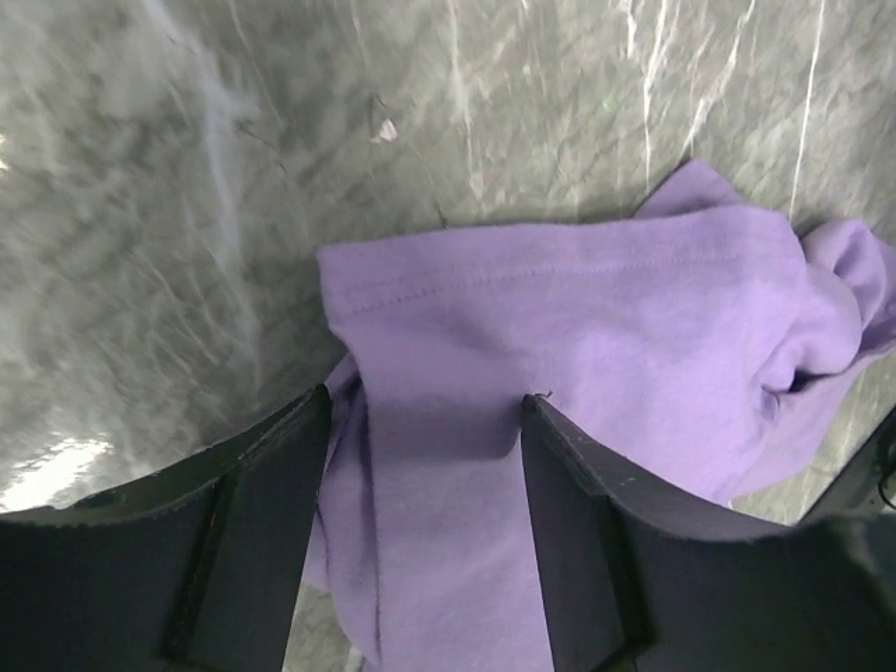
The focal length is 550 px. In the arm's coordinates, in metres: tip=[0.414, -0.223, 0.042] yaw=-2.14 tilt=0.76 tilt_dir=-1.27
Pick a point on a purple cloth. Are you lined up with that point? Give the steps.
Purple cloth: at (702, 339)
Where the gripper would land if lowered vertically: (421, 402)
Offset right in the picture ~ 0.101 m
Offset up in the picture ~ 0.006 m
Picture right, in the arm's axes = (cos(yaw), sin(yaw)) = (cos(-2.14), sin(-2.14)) = (-0.539, -0.842)
Picture up, in the arm's axes = (-sin(yaw), cos(yaw)) = (0.842, -0.539)
Move = offset right * picture right + offset up * picture up = 0.101 * (-0.539, -0.842) + 0.006 * (0.842, -0.539) = (-0.049, -0.088) m
Target = tip + move = (0.414, -0.223) + (-0.049, -0.088) = (0.365, -0.311) m
Length of the move = sqrt((-0.049)**2 + (-0.088)**2) = 0.101 m
Lined up (within 0.02 m)? 0.101 >= 0.02, so no
